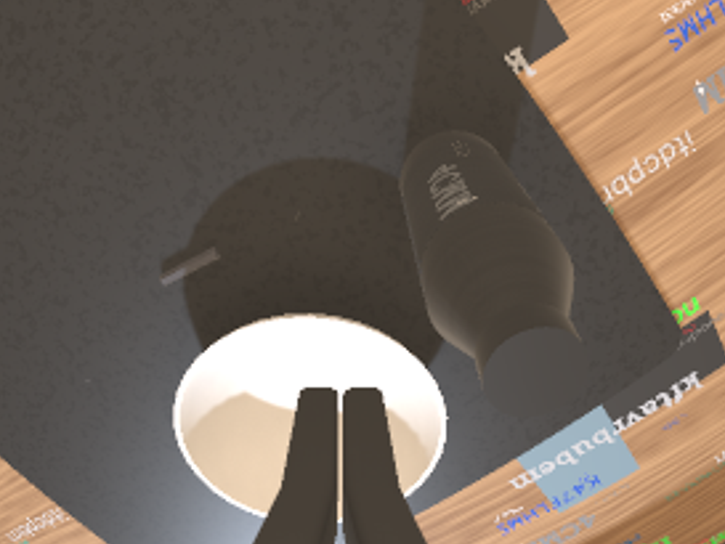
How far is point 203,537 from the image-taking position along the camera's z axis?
42.7 centimetres

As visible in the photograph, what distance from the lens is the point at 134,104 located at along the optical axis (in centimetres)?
29.7

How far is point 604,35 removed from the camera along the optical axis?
0.953 feet

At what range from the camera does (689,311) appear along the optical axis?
36.0cm

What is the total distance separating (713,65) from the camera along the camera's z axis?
0.973 feet

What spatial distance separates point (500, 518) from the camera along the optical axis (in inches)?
16.82

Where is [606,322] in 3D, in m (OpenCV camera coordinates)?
(0.134, 0.029, 0.357)

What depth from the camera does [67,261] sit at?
333 mm

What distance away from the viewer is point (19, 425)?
0.38m

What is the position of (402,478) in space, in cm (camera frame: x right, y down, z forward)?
(2.2, 11.4, 36.1)

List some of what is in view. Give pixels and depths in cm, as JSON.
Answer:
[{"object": "bowl", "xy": [264, 386], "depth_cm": 36.4}]
